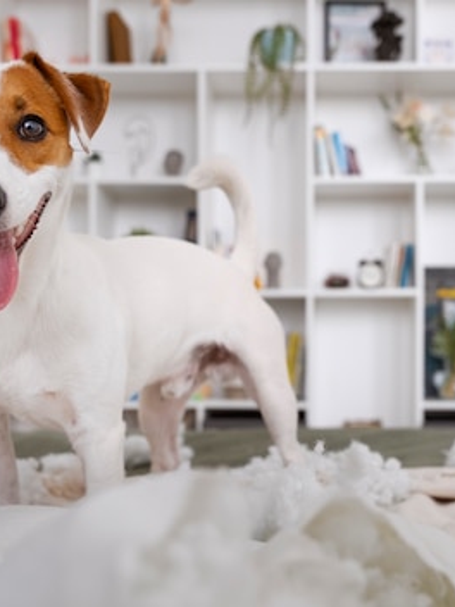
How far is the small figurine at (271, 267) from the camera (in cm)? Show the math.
Edge pixels: (273, 250), (273, 288)
Actual size: about 14.9 cm
Size in pixels = 288 - 250 = 38 px
Focal length: about 850 px
Distance = focal length * actual size / size in pixels = 850 * 14.9 / 38 = 333.3 cm
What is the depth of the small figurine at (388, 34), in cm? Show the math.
Edge pixels: (386, 8), (385, 60)
Actual size: about 20.7 cm
Size in pixels = sqrt((386 - 385)^2 + (60 - 8)^2) = 52 px
Distance = focal length * actual size / size in pixels = 850 * 20.7 / 52 = 338.4 cm
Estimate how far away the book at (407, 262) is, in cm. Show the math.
Edge pixels: (407, 243), (405, 286)
Actual size: about 17.3 cm
Size in pixels = sqrt((407 - 405)^2 + (286 - 243)^2) = 43 px
Distance = focal length * actual size / size in pixels = 850 * 17.3 / 43 = 342.0 cm
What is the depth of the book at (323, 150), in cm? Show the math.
Edge pixels: (318, 124), (326, 175)
Actual size: about 20.0 cm
Size in pixels = sqrt((326 - 318)^2 + (175 - 124)^2) = 52 px
Distance = focal length * actual size / size in pixels = 850 * 20.0 / 52 = 326.9 cm
